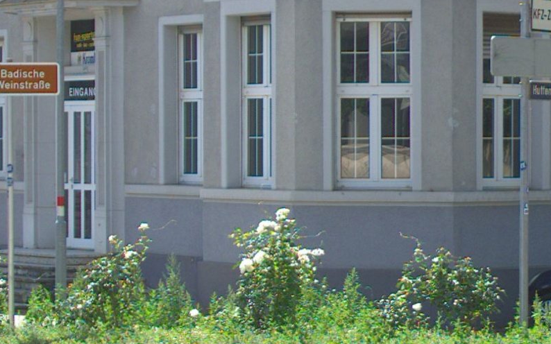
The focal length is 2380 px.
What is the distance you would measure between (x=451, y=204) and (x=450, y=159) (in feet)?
1.86

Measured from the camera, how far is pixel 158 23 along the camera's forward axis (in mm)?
34063

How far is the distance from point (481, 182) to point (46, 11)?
866 centimetres

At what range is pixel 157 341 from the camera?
22148 millimetres

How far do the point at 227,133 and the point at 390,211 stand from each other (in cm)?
433

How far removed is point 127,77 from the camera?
34.3 metres

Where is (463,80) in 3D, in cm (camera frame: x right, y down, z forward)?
(232, -113, 2939)

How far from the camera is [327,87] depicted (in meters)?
29.7

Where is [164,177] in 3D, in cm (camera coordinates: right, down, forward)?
(-158, 9, 3391)

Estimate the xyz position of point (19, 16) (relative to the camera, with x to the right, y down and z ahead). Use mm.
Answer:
(-4010, -2412, 37455)

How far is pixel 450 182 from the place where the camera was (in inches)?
1157

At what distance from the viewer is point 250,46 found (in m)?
31.0

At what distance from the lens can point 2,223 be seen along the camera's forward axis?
124 feet

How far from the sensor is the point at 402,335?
21814mm

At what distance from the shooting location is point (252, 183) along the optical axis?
30985 millimetres
